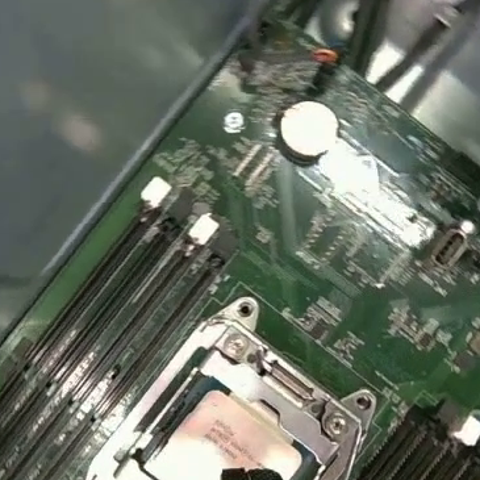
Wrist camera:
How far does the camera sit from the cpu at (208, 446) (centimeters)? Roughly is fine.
19
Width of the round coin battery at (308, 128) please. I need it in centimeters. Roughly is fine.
2
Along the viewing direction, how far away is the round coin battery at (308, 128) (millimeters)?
189
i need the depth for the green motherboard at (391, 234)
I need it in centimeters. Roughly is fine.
19
